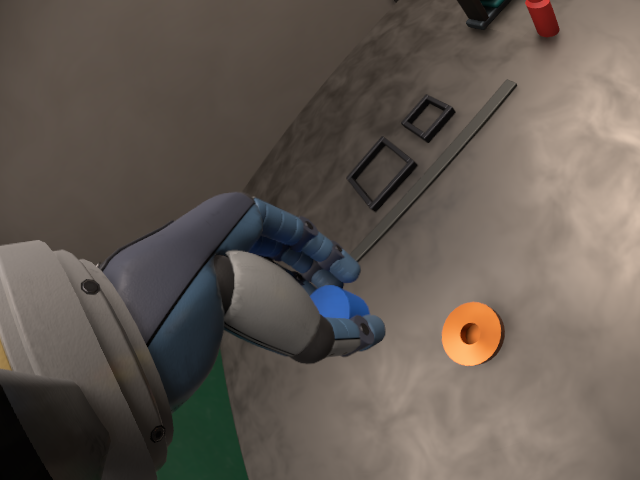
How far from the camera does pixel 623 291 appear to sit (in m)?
0.152

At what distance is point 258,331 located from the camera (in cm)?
8.1

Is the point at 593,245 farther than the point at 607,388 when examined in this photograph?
Yes

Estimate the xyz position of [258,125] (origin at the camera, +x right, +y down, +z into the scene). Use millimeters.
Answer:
(-306, -570, 1392)

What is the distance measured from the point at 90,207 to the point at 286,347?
1763 millimetres

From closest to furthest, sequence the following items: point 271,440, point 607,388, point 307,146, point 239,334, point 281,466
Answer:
point 239,334 → point 607,388 → point 281,466 → point 271,440 → point 307,146

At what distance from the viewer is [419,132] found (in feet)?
1.191

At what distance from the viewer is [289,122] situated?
1436 millimetres

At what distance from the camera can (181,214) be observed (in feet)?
5.117

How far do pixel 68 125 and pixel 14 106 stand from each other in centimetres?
35.7

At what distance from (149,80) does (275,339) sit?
56.41 inches

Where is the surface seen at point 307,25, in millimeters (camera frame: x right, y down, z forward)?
(-58, -987, 1129)

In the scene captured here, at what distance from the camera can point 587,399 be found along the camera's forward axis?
0.480 feet

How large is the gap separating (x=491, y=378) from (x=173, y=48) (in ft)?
4.822

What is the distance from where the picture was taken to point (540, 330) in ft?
0.659

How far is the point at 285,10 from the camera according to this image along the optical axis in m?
1.052

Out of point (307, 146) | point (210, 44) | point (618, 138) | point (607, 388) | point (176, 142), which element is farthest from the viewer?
point (176, 142)

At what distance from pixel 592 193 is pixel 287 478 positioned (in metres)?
0.513

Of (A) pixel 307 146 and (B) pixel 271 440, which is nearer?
(B) pixel 271 440

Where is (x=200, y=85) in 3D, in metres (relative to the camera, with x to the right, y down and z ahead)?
(-0.545, -0.704, 1.162)

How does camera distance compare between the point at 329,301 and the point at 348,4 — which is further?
the point at 348,4

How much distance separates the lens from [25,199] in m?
1.084

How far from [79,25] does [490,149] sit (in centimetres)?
154.3
